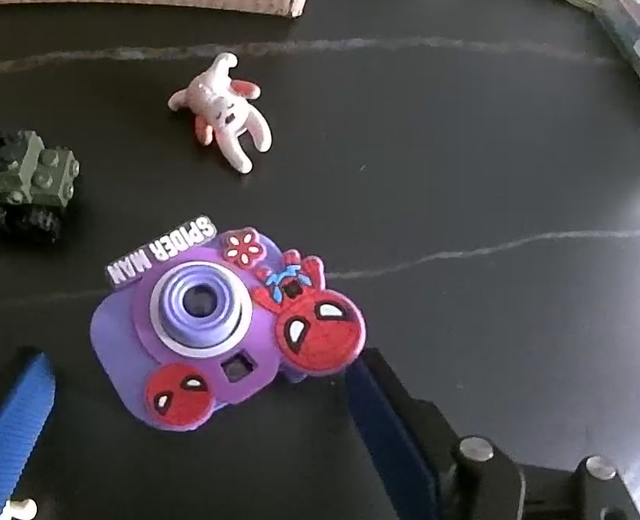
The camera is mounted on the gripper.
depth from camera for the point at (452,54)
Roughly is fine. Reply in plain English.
Its depth is about 21cm.
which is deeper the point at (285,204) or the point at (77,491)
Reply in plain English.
The point at (285,204) is further.
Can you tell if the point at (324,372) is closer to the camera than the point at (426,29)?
Yes
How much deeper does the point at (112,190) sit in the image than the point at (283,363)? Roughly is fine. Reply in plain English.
The point at (112,190) is 3cm farther back.
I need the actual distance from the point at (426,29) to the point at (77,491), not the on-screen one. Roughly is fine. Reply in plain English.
About 24cm, straight-line.
